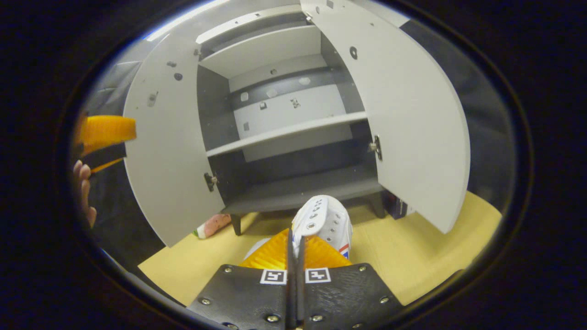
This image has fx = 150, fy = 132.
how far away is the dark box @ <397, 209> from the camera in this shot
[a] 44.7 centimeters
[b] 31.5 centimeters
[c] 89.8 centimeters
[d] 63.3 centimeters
[b] 31.5 centimeters
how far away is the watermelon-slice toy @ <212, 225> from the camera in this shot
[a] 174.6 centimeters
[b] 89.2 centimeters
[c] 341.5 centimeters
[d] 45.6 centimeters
[d] 45.6 centimeters
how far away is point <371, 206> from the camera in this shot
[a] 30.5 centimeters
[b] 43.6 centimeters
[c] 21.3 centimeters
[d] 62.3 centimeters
[b] 43.6 centimeters
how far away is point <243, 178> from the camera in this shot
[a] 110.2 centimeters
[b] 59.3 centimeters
[b] 59.3 centimeters
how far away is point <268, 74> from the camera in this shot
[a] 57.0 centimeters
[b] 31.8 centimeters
[a] 57.0 centimeters
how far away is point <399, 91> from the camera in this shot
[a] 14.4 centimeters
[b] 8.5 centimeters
[a] 14.4 centimeters
